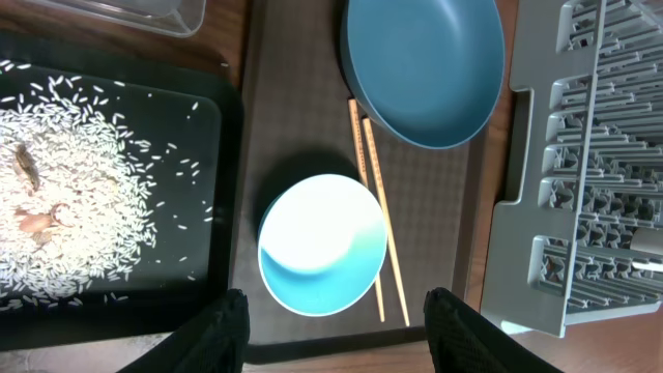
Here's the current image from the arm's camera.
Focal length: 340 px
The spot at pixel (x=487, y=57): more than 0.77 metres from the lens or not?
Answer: No
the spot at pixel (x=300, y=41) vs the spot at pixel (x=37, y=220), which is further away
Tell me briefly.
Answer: The spot at pixel (x=300, y=41) is further.
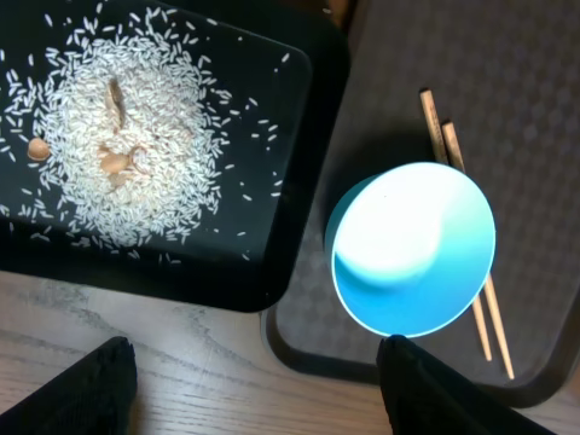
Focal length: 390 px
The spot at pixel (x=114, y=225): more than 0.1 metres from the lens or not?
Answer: Yes
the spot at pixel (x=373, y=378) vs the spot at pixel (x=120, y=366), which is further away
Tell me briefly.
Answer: The spot at pixel (x=373, y=378) is further.
